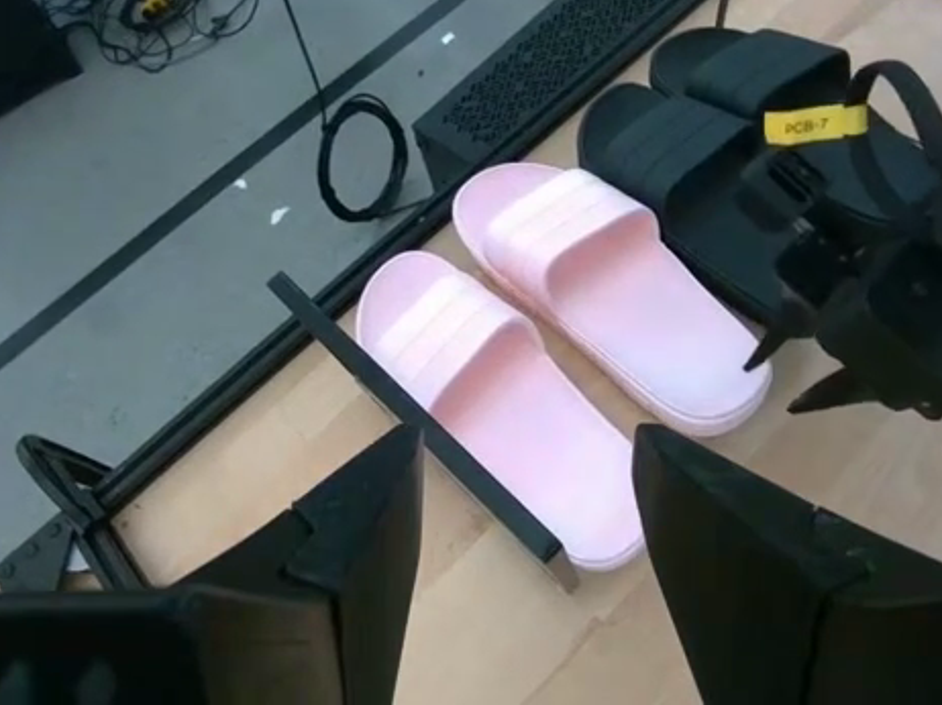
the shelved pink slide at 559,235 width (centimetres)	9
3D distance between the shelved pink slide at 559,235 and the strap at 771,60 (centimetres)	20
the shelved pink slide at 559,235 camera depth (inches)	17
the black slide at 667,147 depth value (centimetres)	45
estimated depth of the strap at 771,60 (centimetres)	46
